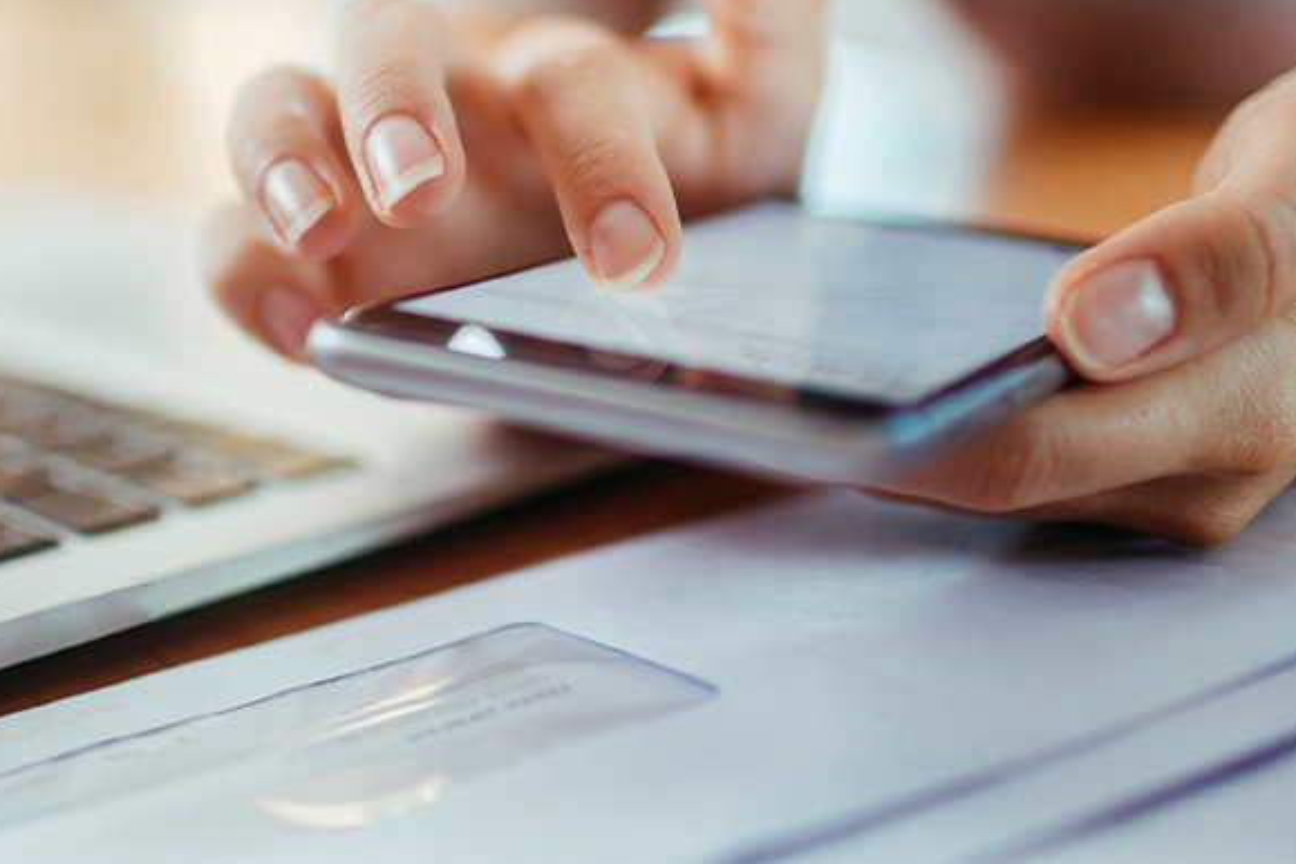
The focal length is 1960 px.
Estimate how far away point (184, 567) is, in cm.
35.2
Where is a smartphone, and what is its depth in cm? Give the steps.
Position in the image: (739, 345)
Edges: (314, 361), (1044, 332)
Size in pixels = √((1044 − 314)² + (361 − 332)²) = 731 px
True size ≈ 12.0 cm
Distance = focal length × true size ÷ size in pixels = 1960 × 12.0 ÷ 731 = 32.2 cm
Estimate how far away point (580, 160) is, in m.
0.381
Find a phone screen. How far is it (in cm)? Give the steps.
Position in the image: (793, 305)
Edges: (399, 305), (1041, 301)
Size in pixels = √((1041 − 399)² + (305 − 301)²) = 642 px
True size ≈ 11.4 cm
Distance = focal length × true size ÷ size in pixels = 1960 × 11.4 ÷ 642 = 34.8 cm
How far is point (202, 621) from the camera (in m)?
0.360
